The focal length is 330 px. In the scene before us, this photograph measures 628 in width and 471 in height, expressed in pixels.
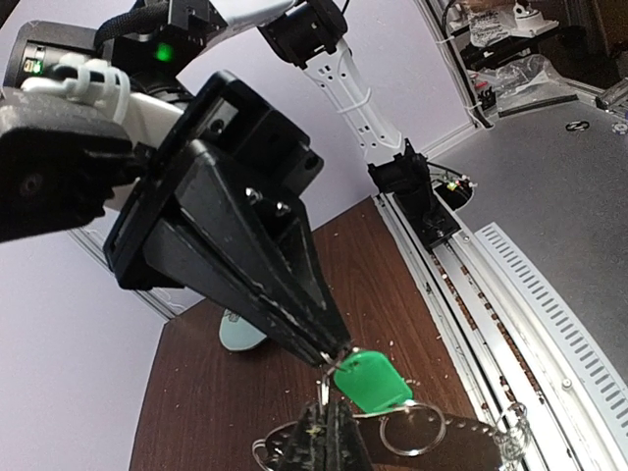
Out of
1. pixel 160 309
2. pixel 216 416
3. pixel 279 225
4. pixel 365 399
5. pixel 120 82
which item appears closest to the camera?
pixel 120 82

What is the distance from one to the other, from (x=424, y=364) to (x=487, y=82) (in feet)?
2.638

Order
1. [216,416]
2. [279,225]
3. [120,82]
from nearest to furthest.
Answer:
[120,82] < [279,225] < [216,416]

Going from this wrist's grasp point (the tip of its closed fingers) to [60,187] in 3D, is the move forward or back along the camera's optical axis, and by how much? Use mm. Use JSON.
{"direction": "back", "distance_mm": 27}

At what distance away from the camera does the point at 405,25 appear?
22.65 inches

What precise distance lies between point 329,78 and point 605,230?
432mm

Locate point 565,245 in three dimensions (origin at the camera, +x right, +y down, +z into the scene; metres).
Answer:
(0.328, 0.000, 0.365)

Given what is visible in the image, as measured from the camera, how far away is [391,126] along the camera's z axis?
456mm

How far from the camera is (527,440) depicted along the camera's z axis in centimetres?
24.9

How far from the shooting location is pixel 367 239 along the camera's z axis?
63.3 cm

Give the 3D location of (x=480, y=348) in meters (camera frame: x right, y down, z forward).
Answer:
(0.190, 0.125, 0.356)

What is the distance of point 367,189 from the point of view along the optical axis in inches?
29.90

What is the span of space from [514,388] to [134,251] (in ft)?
1.210

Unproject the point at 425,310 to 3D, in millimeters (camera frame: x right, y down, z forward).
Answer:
(144, 92, 445)

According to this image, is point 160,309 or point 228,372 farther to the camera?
point 160,309

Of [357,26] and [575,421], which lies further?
[357,26]

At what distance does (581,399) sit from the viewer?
0.238 m

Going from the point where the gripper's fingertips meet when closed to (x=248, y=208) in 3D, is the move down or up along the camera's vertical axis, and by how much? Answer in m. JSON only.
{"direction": "up", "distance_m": 0.065}

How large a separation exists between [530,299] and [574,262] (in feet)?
0.267

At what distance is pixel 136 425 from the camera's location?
2.038ft

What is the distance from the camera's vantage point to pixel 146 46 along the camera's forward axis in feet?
0.492

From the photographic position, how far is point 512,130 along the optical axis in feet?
1.970

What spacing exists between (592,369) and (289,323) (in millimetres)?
342

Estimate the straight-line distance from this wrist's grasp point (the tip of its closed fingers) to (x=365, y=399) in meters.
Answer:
0.030

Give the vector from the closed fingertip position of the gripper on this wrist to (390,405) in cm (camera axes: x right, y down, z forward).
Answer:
(2.6, 1.1, 2.6)

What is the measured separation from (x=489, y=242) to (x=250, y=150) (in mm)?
430

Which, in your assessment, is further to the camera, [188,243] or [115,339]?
[115,339]
